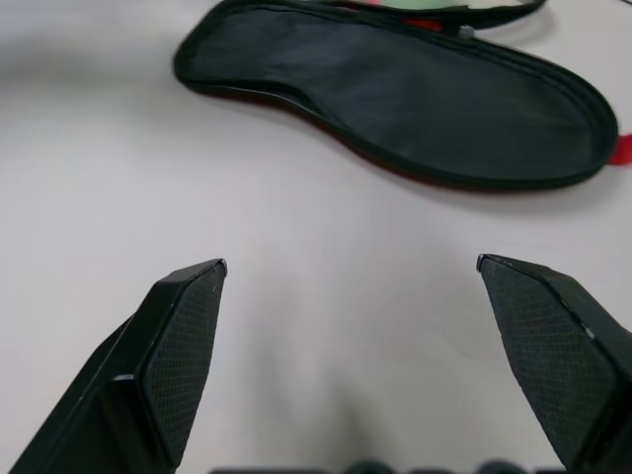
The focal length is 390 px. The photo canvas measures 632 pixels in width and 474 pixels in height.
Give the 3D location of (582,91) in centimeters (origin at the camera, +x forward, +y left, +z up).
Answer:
(24.3, -17.0, 9.2)

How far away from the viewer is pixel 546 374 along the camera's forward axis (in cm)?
7.4

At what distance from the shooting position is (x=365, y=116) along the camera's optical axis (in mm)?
221

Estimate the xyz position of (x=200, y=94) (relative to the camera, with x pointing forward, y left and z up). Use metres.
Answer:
(0.241, 0.068, 0.088)

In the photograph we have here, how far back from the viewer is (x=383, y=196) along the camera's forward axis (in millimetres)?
191

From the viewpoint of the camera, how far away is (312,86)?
239 mm

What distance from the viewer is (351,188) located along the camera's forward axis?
0.19 m

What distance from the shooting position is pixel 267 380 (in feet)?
0.44

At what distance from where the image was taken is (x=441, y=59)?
0.865ft

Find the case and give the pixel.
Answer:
(395, 89)

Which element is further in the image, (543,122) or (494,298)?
(543,122)

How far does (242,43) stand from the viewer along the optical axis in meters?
0.27

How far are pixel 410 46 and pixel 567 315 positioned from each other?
0.25 m

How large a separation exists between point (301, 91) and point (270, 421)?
0.586 feet

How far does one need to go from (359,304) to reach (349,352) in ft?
0.06

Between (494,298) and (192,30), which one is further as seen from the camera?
(192,30)

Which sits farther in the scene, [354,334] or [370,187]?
[370,187]

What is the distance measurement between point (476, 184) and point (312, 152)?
85mm
